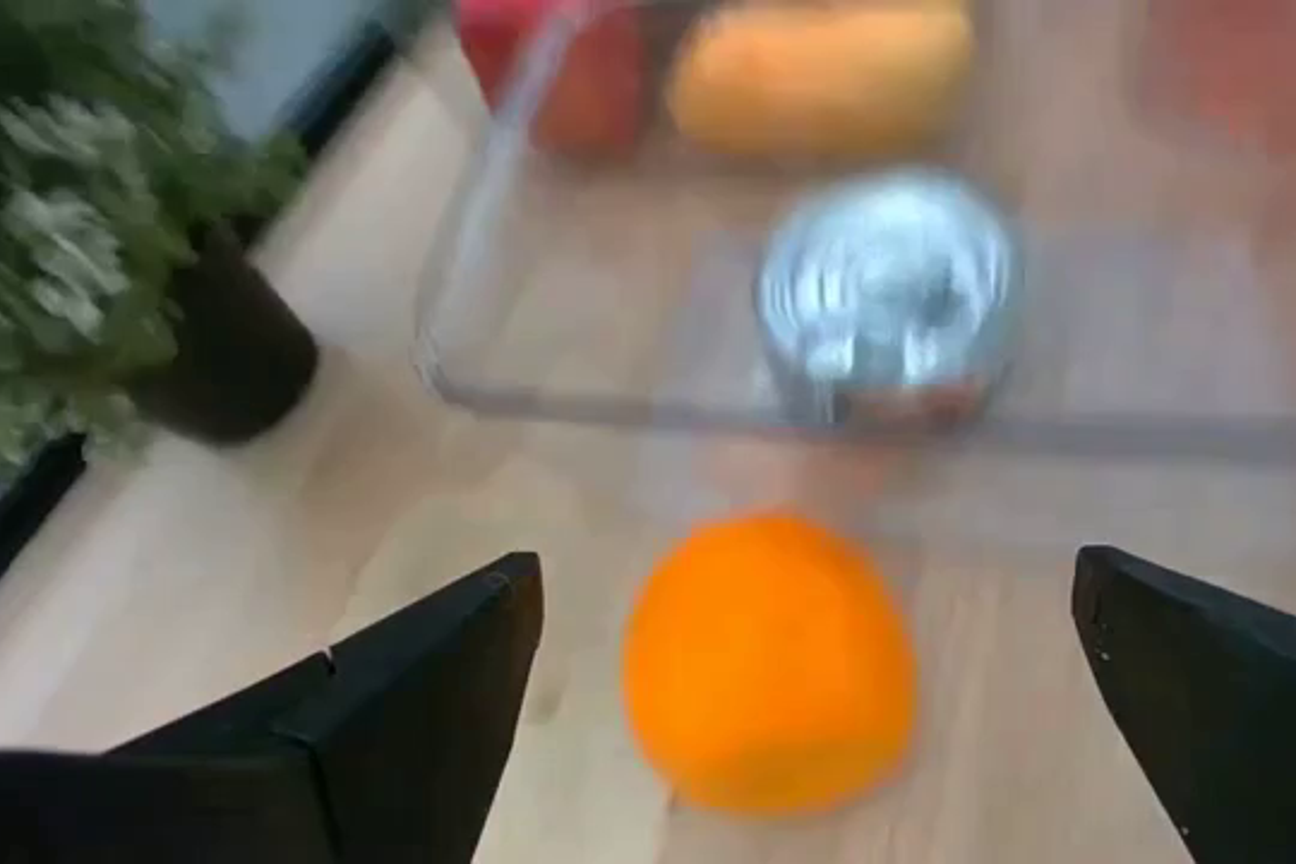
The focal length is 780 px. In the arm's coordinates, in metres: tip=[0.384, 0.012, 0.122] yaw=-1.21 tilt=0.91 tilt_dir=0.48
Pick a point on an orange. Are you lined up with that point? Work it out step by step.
Orange: at (766, 661)
Where the gripper would land, going straight down: (836, 702)
Gap right in the image ≈ -0.015 m
Gap up in the image ≈ 0.009 m
Image right, in the arm's axes = (cos(yaw), sin(yaw)) = (cos(-1.21), sin(-1.21)) = (0.353, -0.936)
Image up, in the arm's axes = (-sin(yaw), cos(yaw)) = (0.936, 0.353)
Move = gap right × image right + gap up × image up = -0.015 × (0.353, -0.936) + 0.009 × (0.936, 0.353) = (0.003, 0.017) m
New position = tip + move = (0.384, 0.012) + (0.003, 0.017) = (0.387, 0.029) m
Distance to move = √(0.003² + 0.017²) = 0.017 m
Lined up (within 0.02 m)? 0.017 < 0.02, so yes
